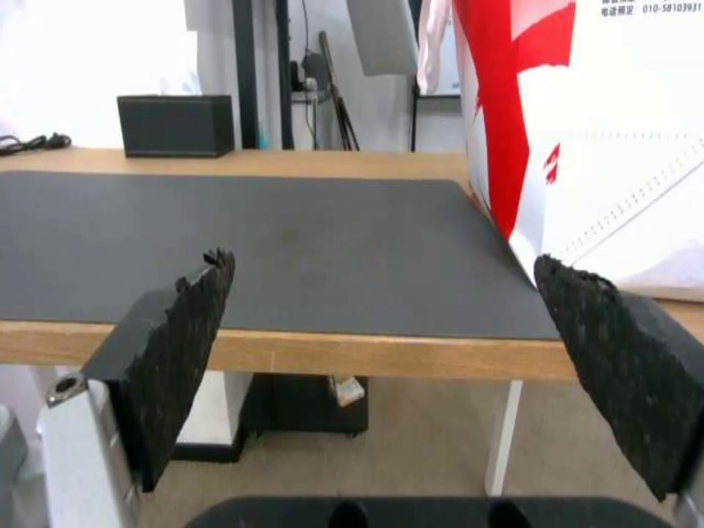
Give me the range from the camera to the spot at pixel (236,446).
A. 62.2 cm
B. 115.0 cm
B
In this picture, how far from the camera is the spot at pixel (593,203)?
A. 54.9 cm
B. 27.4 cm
B
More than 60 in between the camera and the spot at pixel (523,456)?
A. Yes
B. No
B
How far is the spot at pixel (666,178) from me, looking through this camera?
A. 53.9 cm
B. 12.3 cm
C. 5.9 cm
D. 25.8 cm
D
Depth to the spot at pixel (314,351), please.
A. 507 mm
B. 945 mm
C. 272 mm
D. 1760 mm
C
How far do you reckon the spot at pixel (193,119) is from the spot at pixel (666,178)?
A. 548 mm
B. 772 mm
B
